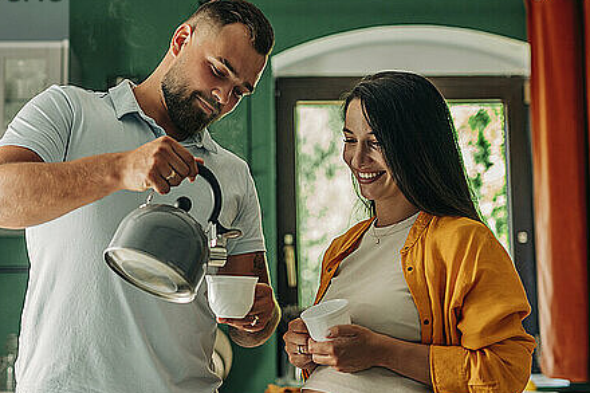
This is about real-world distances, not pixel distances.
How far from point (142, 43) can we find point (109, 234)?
211cm

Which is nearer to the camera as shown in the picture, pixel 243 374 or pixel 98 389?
pixel 98 389

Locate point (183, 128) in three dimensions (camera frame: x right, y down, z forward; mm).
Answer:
(-233, -142, 1727)

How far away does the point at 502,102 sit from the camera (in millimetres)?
3719

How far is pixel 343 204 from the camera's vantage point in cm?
366

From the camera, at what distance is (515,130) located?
3696 mm

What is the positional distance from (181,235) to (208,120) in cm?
60

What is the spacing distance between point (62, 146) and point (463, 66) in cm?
254

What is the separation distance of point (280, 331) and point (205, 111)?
1.84 m

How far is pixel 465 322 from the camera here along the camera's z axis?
140 cm

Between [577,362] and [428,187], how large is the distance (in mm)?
2003

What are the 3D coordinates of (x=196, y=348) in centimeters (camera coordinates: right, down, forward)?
(-19, 30, 163)

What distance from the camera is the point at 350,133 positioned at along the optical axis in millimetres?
1648

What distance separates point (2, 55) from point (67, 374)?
2.07 meters

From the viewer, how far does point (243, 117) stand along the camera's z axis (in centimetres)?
350

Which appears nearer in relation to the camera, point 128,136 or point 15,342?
point 128,136

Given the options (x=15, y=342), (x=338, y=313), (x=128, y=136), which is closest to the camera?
(x=338, y=313)

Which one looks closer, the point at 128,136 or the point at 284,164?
the point at 128,136

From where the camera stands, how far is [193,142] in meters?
1.76

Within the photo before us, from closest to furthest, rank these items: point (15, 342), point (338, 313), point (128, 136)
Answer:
point (338, 313), point (128, 136), point (15, 342)

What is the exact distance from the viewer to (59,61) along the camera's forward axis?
3.23m

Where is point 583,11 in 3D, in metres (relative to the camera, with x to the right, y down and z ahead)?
(1.21, -0.77, 3.54)

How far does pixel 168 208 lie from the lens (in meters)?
1.20
